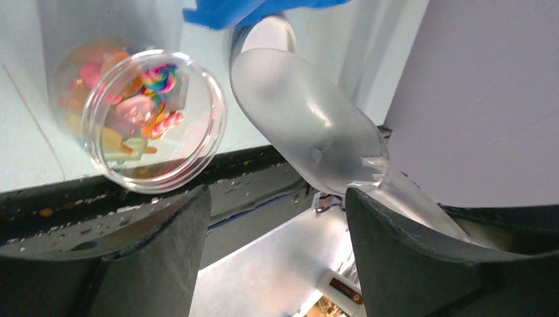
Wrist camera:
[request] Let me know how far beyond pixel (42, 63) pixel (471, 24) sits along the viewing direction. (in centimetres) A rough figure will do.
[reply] About 48 cm.
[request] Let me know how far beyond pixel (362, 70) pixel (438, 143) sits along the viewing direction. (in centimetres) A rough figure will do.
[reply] About 24 cm.
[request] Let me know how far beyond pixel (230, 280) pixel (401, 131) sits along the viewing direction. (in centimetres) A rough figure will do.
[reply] About 36 cm.
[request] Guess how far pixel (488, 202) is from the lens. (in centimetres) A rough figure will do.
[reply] About 67 cm.
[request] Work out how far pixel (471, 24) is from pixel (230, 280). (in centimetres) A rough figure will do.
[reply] About 73 cm.
